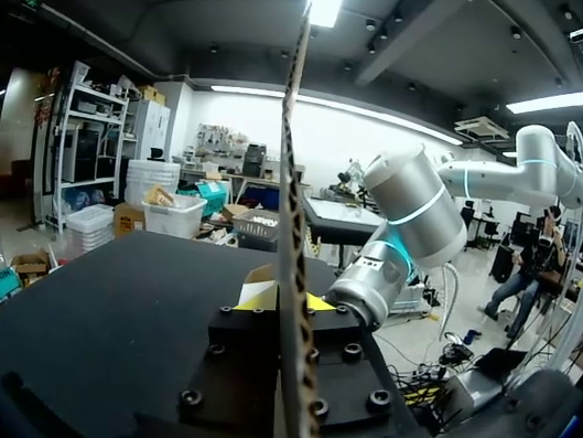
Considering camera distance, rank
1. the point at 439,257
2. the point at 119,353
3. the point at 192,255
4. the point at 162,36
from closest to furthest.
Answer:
the point at 119,353
the point at 439,257
the point at 192,255
the point at 162,36

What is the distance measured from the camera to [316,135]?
15.561ft

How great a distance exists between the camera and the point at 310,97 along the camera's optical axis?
4.402 meters

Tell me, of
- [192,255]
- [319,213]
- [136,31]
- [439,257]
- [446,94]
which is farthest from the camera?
[446,94]

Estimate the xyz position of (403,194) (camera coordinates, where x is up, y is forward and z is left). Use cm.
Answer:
(3.4, 31.8, -16.8)

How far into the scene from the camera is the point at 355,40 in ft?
9.236

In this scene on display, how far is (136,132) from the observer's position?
10.097 ft

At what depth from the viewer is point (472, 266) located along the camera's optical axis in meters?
3.232

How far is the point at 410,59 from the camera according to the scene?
295.7cm

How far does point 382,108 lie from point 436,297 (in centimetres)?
386.1

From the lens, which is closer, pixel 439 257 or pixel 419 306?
pixel 439 257

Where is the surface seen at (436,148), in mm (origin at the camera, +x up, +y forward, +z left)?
(1748, 4962, -3773)

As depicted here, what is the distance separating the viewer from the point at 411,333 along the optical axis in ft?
4.821

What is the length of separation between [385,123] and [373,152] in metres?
0.818

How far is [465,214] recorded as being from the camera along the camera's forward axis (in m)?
4.305

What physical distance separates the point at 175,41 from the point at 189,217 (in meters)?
4.479

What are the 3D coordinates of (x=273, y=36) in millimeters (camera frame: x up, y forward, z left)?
(3163, 3151, 293)

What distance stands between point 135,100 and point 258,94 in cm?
263.6

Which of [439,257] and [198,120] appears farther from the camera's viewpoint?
[198,120]

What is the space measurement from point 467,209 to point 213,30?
21.251ft

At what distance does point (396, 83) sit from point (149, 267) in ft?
17.519

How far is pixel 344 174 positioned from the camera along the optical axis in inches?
82.23
